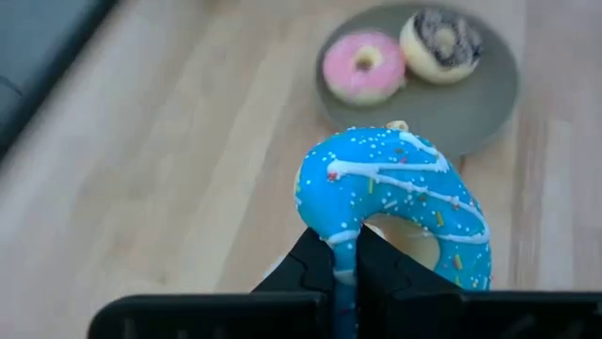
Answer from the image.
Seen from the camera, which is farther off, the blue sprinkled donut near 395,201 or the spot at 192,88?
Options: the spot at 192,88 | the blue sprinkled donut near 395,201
the spot at 192,88
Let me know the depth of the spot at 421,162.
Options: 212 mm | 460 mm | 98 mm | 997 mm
98 mm
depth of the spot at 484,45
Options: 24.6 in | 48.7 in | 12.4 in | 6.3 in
12.4 in
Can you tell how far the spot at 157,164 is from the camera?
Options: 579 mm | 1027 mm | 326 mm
326 mm
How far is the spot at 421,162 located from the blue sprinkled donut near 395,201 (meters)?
0.016 m.
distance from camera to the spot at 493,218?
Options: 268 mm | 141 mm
268 mm
